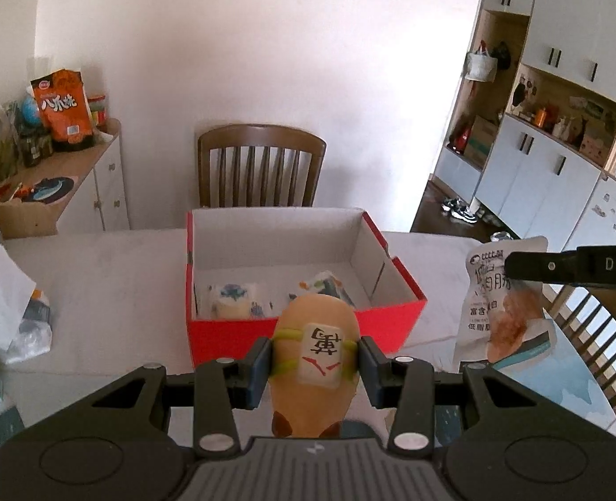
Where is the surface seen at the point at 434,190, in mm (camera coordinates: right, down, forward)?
(1179, -574, 2926)

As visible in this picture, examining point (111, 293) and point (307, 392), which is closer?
point (307, 392)

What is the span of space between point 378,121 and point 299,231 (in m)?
0.889

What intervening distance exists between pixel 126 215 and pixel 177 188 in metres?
0.226

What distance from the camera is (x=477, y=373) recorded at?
84 mm

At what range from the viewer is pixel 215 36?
88.7 centimetres

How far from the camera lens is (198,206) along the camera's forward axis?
4.105 feet

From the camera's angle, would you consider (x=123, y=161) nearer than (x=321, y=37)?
No

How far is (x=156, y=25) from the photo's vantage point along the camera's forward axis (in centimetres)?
80.3

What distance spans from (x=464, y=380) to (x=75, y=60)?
4.181 feet

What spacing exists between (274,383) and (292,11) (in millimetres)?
1139

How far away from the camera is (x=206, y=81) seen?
0.976 meters

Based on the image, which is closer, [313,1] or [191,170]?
[313,1]

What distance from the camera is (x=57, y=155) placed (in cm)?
75.6

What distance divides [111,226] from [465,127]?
2896 mm

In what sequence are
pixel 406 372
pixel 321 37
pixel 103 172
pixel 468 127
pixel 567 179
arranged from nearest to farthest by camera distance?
pixel 406 372 < pixel 103 172 < pixel 321 37 < pixel 567 179 < pixel 468 127

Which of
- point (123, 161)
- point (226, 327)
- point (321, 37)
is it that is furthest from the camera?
point (123, 161)

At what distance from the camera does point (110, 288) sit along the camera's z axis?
44.9cm

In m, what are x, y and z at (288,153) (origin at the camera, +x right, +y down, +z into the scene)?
(-0.071, -0.358, 1.194)

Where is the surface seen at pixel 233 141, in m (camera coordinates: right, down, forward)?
(-0.259, -0.377, 1.089)

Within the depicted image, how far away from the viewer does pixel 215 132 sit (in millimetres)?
1041

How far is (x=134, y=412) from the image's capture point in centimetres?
6.3

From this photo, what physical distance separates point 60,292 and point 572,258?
60.0 cm
